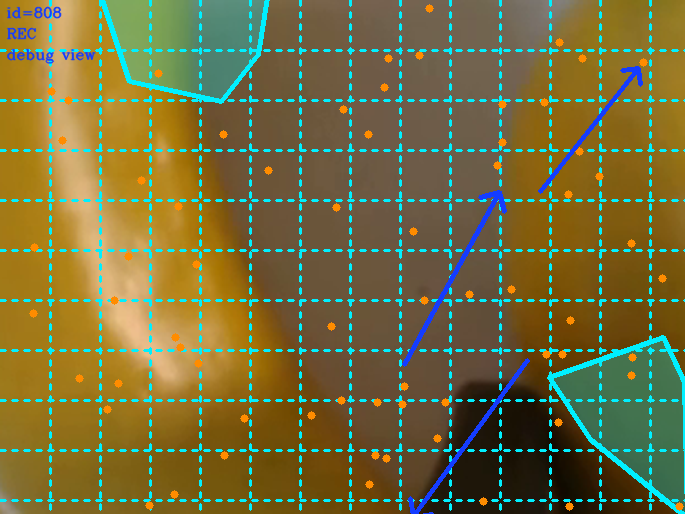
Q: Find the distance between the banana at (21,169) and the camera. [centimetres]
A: 11.9
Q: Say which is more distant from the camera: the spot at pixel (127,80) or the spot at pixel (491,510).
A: spot at pixel (127,80)
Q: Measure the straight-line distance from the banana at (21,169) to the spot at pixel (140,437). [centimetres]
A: 2.6
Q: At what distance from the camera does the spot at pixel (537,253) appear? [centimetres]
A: 10.5
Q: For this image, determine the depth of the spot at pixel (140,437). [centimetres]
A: 12.2
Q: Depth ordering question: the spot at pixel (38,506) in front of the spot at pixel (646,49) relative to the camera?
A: No
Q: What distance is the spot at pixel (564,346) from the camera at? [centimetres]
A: 10.3
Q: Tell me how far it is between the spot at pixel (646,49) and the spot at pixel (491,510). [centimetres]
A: 3.5
